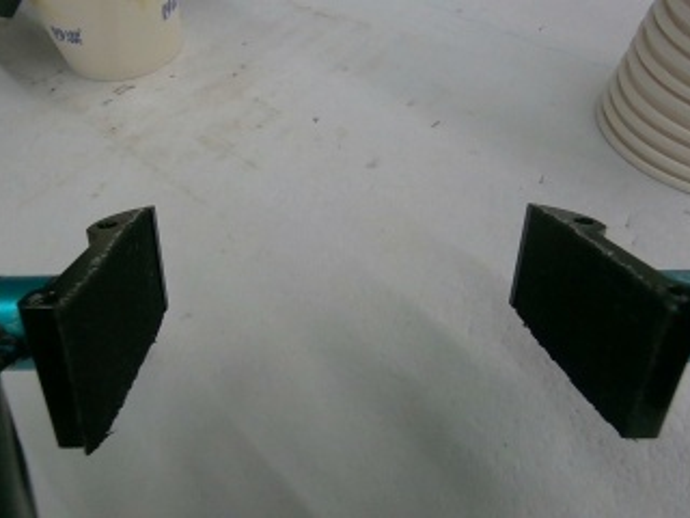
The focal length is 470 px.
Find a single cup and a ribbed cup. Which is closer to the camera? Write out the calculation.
Single cup: at (119, 37), depth: about 18.4 cm
Ribbed cup: at (686, 98), depth: about 13.7 cm
Comparison: 13.7 < 18.4
Answer: ribbed cup
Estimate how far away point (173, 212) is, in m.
0.15
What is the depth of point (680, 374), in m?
0.07
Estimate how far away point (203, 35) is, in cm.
21.8
